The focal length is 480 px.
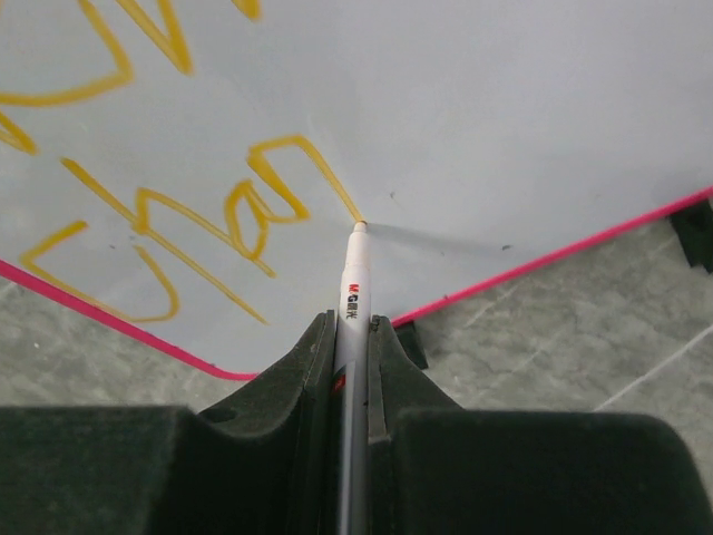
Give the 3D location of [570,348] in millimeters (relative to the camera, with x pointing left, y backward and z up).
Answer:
(-112, -247, -42)

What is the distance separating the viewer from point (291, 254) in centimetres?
19.1

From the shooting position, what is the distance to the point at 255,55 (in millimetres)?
124

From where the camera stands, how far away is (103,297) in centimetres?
19.3

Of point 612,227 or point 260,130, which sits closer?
point 260,130

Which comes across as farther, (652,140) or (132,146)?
(652,140)

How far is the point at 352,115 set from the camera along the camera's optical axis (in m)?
0.143

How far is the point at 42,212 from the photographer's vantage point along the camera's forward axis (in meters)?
0.154

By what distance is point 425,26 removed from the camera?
12.5cm

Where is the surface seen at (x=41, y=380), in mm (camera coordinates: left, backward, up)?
(207, -324, -75)

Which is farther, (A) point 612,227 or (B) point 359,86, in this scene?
(A) point 612,227

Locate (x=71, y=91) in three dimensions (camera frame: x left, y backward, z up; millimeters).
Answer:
(72, -124, 45)

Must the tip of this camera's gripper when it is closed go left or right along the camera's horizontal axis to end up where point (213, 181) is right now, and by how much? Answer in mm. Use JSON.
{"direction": "left", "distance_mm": 45}

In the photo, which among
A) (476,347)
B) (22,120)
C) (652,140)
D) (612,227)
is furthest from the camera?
(476,347)

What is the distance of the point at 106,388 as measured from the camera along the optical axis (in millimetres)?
312

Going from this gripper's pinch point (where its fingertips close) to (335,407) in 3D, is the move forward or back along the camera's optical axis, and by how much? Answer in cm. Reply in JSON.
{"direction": "back", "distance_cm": 6.5}

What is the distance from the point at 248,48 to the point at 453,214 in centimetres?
9.9

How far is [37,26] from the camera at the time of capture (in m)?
0.111

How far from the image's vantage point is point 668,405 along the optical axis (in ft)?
0.773

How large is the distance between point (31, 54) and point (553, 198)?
0.574ft

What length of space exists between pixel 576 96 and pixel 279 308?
0.145m

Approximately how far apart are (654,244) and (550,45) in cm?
14.8

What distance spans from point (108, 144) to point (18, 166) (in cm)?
2.7

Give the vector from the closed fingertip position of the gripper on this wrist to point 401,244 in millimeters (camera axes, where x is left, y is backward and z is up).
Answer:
(-19, -49, 27)

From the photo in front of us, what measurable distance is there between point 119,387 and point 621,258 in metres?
0.304

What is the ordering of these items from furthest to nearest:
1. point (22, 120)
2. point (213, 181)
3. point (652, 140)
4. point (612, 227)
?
point (612, 227)
point (652, 140)
point (213, 181)
point (22, 120)

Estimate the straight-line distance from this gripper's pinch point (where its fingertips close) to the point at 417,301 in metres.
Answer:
0.091
